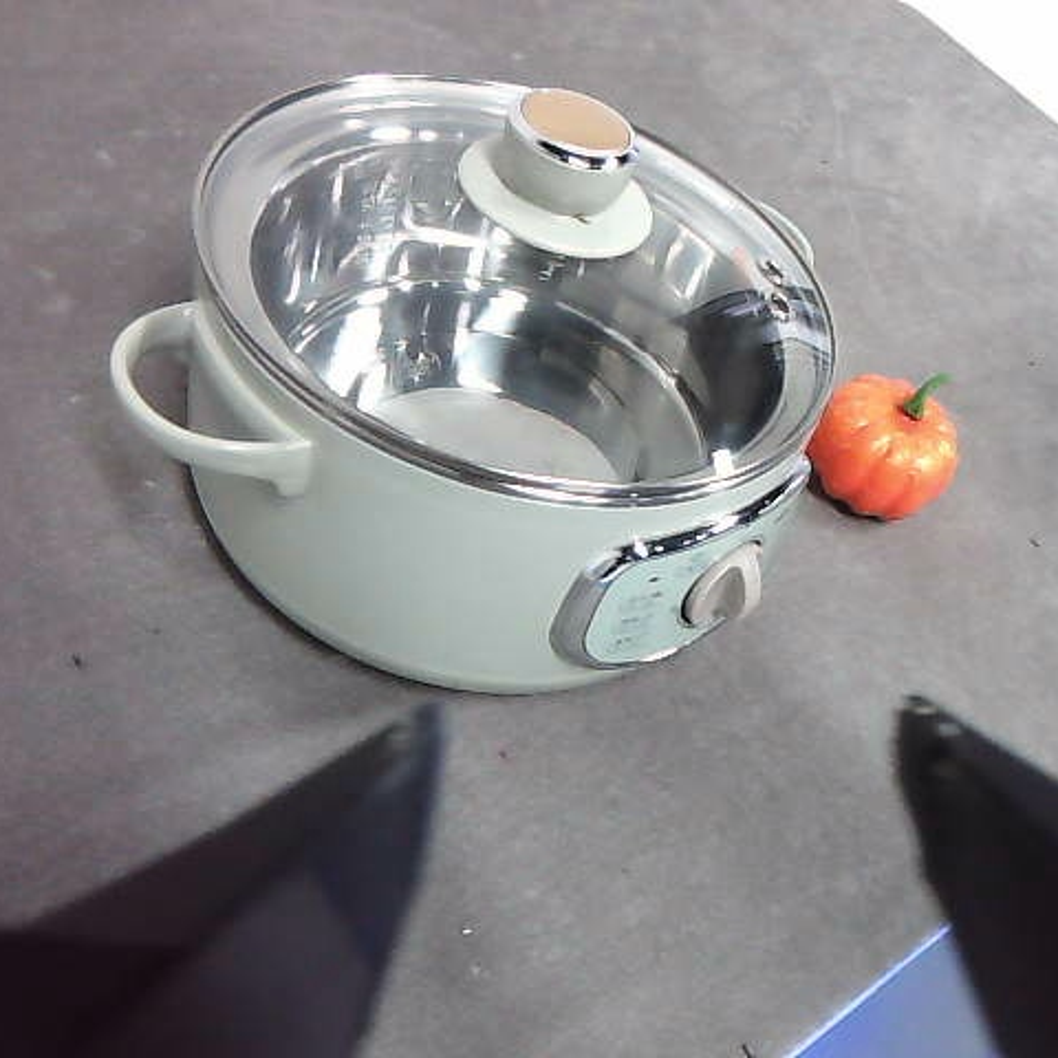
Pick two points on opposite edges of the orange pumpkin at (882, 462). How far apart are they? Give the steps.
Physical size: about 7.8 cm
Edges: (882, 378), (882, 516)
Apparent size = 516 - 378 = 138 px
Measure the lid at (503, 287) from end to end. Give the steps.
Physical size: about 23.6 cm
Edges: (200, 252), (830, 326)
Apparent size = sqrt((830 - 200)^2 + (326 - 252)^2) = 634 px
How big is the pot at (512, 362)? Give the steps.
Physical size: about 22.8 cm
Edges: (194, 236), (782, 534)
Apparent size = sqrt((782 - 194)^2 + (534 - 236)^2) = 659 px
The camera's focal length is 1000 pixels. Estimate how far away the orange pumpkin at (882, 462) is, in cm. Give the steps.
Depth = focal length * physical size / apparent size = 1000 * 7.8 / 138 = 56.5 cm
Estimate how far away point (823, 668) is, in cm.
47.9
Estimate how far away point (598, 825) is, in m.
0.39
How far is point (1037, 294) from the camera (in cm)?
78.9
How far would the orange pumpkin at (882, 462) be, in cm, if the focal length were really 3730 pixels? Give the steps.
Depth = focal length * physical size / apparent size = 3730 * 7.8 / 138 = 210.8 cm
